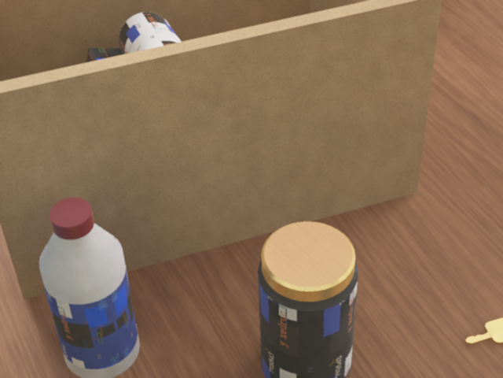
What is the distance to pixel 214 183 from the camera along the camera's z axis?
2.629ft

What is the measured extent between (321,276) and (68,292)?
7.28 inches

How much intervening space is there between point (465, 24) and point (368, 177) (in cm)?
33.7

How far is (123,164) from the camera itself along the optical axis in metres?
0.753

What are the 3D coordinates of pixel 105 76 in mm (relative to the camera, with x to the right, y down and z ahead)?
(-108, -83, 692)

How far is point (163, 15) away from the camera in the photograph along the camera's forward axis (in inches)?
38.06

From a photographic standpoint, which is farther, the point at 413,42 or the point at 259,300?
the point at 413,42

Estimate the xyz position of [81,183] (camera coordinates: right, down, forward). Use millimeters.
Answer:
(-137, -5, 751)

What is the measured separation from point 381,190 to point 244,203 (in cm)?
13.9

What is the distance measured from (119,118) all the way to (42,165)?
2.81 inches

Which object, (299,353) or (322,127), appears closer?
(299,353)

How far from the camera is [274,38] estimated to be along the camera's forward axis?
72.1 centimetres

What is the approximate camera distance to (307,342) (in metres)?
0.676

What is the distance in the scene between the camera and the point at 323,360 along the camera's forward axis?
694 mm

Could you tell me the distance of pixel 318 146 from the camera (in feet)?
2.670

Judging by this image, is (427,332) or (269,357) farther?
(427,332)

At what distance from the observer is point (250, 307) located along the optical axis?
0.803m
